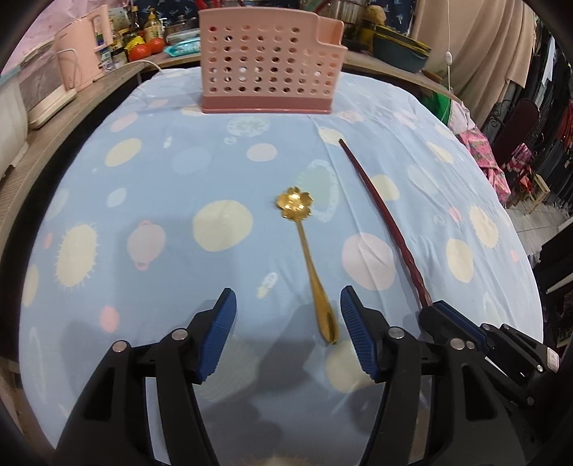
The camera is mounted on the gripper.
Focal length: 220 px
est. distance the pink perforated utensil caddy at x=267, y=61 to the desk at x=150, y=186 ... 0.193 metres
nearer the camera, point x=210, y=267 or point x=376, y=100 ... Point x=210, y=267
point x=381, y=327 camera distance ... 0.079 metres
